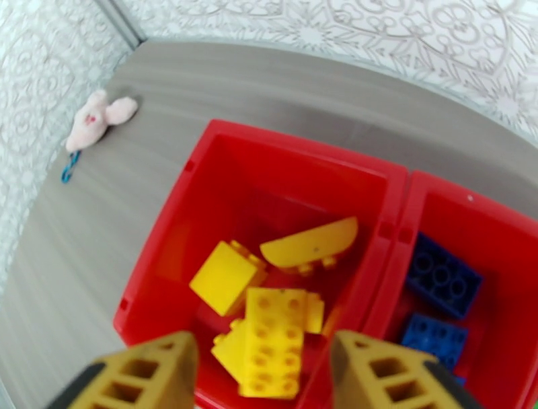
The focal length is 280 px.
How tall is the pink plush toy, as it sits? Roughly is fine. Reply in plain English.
The pink plush toy rises 5 cm from the table.

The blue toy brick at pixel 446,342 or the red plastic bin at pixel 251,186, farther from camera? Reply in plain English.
When the blue toy brick at pixel 446,342 and the red plastic bin at pixel 251,186 are compared by camera distance, the farther is the red plastic bin.

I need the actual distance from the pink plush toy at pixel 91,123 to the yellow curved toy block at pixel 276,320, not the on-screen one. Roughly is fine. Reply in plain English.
The distance of the pink plush toy at pixel 91,123 from the yellow curved toy block at pixel 276,320 is about 30 cm.

